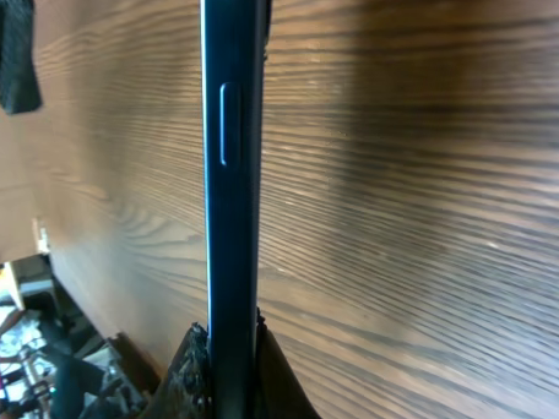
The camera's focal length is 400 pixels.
Where along the depth axis is point (374, 76), counting from the camera in m? Approximately 0.147 meters.
How far back is point (166, 316) relative to point (510, 279), as seen by the camera in m? Depth difference is 0.238 meters.
I'd like the distance from the camera to point (221, 189). (Unit: m) Approximately 0.063 meters.
